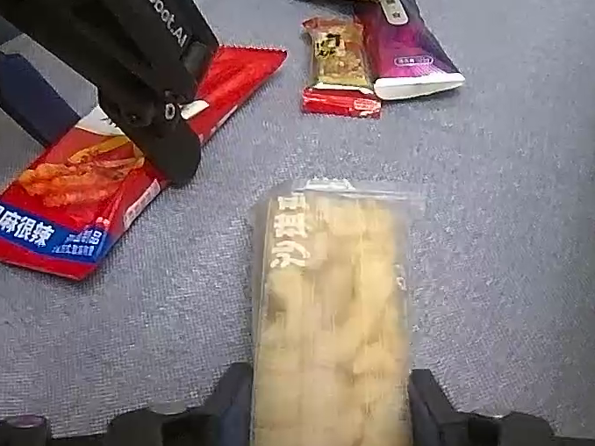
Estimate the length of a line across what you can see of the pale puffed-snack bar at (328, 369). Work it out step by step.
Physical size ≈ 3.3 cm
Edge pixels: (252, 367), (409, 372)
Apparent size = √((409 - 252)² + (372 - 367)²) = 157 px
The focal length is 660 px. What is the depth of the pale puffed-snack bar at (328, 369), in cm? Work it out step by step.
Distance from the camera = focal length × physical size / apparent size = 660 × 3.3 / 157 = 13.9 cm
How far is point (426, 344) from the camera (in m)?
0.20
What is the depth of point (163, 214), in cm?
22.8
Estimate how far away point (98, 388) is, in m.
0.18
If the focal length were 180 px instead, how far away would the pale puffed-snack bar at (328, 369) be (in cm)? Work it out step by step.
Distance from the camera = focal length × physical size / apparent size = 180 × 3.3 / 157 = 3.8 cm
